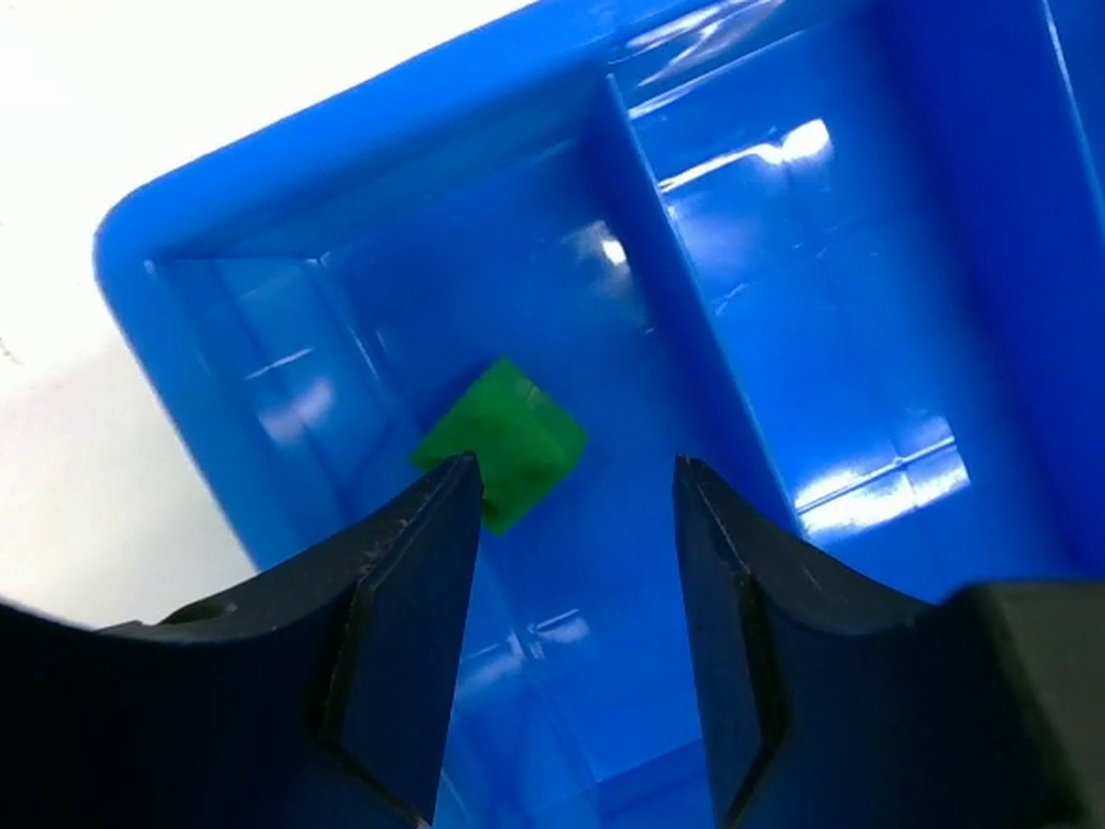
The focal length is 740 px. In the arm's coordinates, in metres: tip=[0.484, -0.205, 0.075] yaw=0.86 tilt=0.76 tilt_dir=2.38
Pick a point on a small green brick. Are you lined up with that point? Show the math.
Small green brick: pixel (528, 443)
Going straight down, the gripper lands at: (573, 438)
Error right in the picture ~ -0.011 m
Error up in the picture ~ 0.001 m
Picture right, in the arm's axes = (cos(yaw), sin(yaw)) = (cos(0.86), sin(0.86)) = (0.652, 0.758)
Picture up, in the arm's axes = (-sin(yaw), cos(yaw)) = (-0.758, 0.652)
Move = error right * picture right + error up * picture up = -0.011 * (0.652, 0.758) + 0.001 * (-0.758, 0.652) = (-0.008, -0.008) m
New position = tip + move = (0.484, -0.205) + (-0.008, -0.008) = (0.476, -0.213) m
Distance to move = sqrt((-0.008)**2 + (-0.008)**2) = 0.011 m
Lined up (within 0.02 m)? 0.011 < 0.02, so yes
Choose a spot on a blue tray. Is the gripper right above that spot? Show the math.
Blue tray: pixel (828, 211)
Going straight down, the gripper lands at: (573, 438)
Error right in the picture ~ 0.070 m
Error up in the picture ~ 0.058 m
Picture right, in the arm's axes = (cos(yaw), sin(yaw)) = (cos(0.86), sin(0.86)) = (0.652, 0.758)
Picture up, in the arm's axes = (-sin(yaw), cos(yaw)) = (-0.758, 0.652)
Move = error right * picture right + error up * picture up = 0.070 * (0.652, 0.758) + 0.058 * (-0.758, 0.652) = (0.002, 0.091) m
New position = tip + move = (0.484, -0.205) + (0.002, 0.091) = (0.486, -0.114) m
Distance to move = sqrt(0.002**2 + 0.091**2) = 0.091 m
Lined up (within 0.02 m)? 0.091 >= 0.02, so no
